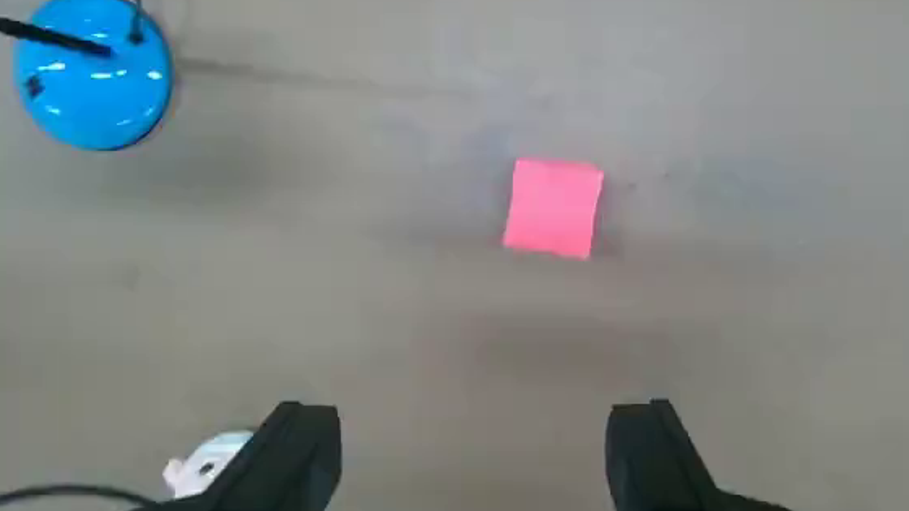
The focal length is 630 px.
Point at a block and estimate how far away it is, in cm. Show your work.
Position in the image: (554, 210)
Edges: (546, 253), (561, 159)
Span in the image = √((561 - 546)² + (253 - 159)²) = 95 px
Real span ≈ 6.5 cm
Depth = focal length × real span / span in the image = 630 × 6.5 / 95 = 43.1 cm
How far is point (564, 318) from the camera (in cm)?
55.6
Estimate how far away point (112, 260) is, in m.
0.576
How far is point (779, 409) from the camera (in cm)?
55.3
